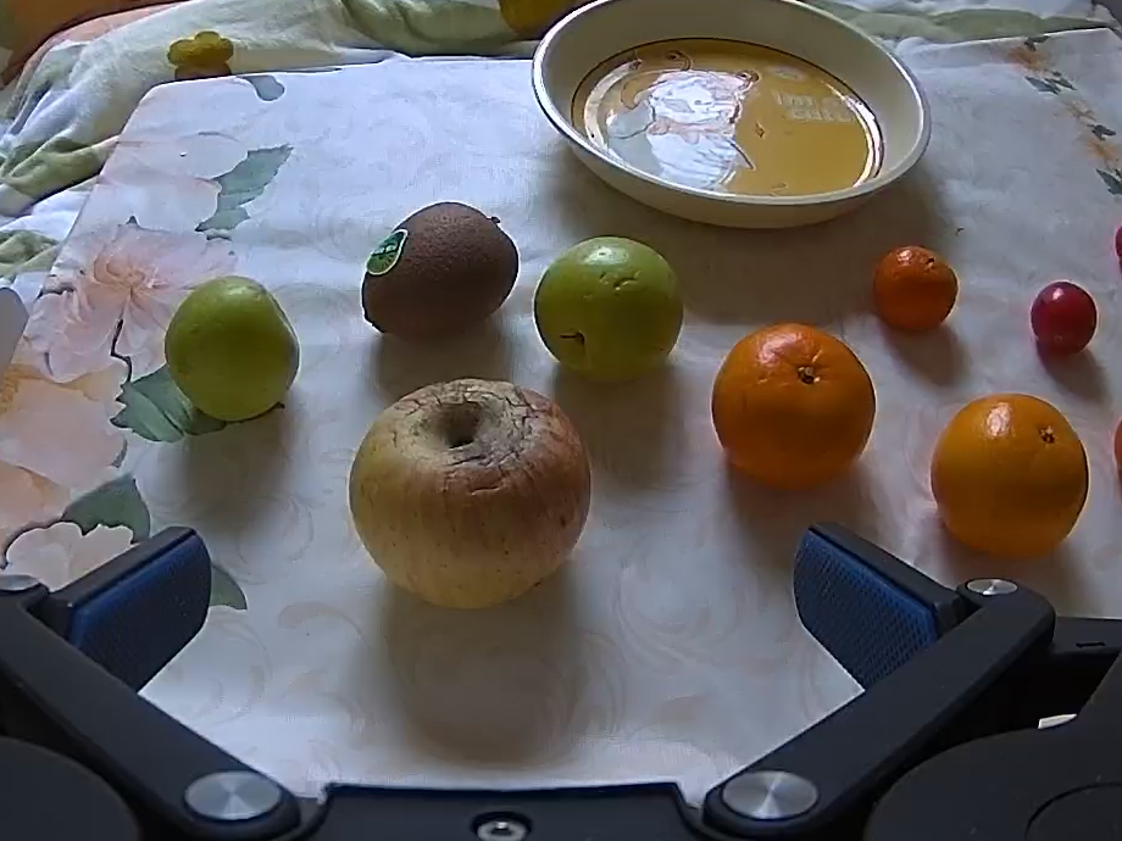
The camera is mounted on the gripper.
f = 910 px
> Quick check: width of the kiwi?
about 6.1 cm
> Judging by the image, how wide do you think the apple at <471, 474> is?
about 6.9 cm
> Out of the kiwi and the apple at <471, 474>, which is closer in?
the apple
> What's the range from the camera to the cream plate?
about 47.8 cm
